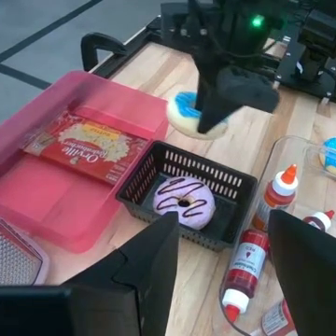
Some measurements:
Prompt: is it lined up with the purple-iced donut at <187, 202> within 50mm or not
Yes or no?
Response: no

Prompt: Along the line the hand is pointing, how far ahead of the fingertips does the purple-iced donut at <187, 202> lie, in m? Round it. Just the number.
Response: 0.27

